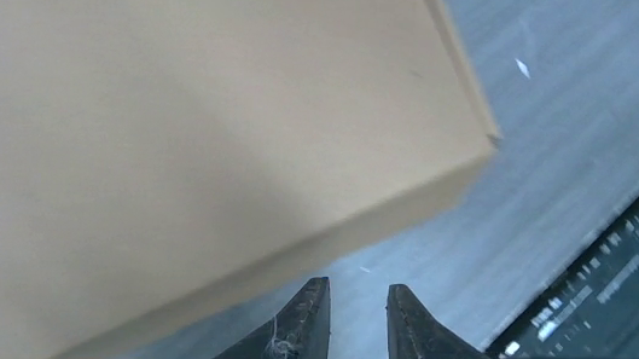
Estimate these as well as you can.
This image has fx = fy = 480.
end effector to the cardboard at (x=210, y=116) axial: 4.4 centimeters
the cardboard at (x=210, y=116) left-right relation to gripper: left
